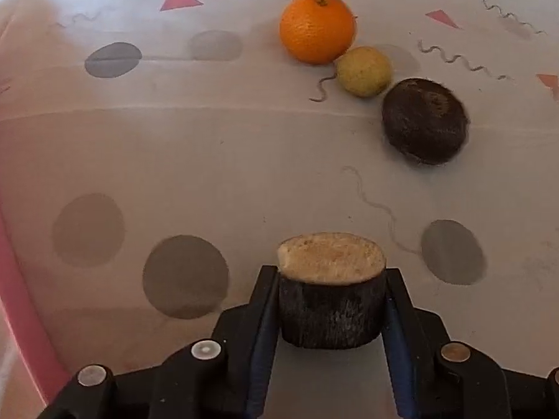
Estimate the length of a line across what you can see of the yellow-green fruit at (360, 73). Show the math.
Physical span ≈ 2.6 cm
Opposite edges: (343, 87), (385, 56)
Span in pixels = √((385 − 343)² + (87 − 56)²) = 52 px
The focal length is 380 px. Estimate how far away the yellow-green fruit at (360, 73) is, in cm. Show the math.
Depth = focal length × physical span ÷ span in pixels = 380 × 2.6 ÷ 52 = 19.0 cm
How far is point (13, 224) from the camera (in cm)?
11.2
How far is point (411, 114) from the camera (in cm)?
15.8
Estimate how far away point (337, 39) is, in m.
0.180
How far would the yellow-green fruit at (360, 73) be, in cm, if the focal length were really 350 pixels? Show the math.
Depth = focal length × physical span ÷ span in pixels = 350 × 2.6 ÷ 52 = 17.5 cm
